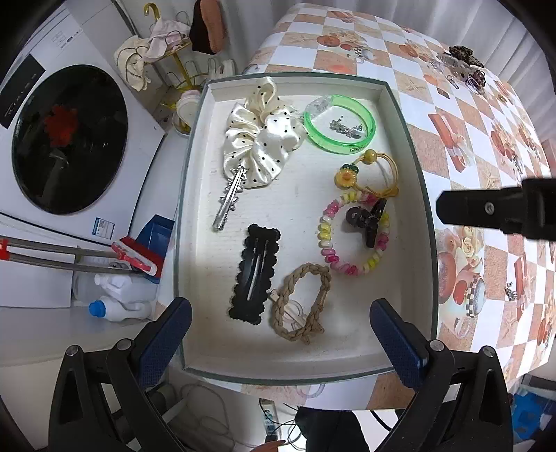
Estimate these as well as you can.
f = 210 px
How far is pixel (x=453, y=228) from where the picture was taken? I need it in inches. 7.0 in
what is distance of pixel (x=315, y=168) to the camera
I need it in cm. 19.1 cm
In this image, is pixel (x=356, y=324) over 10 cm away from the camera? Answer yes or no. Yes
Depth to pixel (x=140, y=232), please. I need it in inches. 30.0 in
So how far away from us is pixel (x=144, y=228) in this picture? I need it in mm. 773 mm
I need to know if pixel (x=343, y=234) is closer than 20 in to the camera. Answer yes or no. Yes
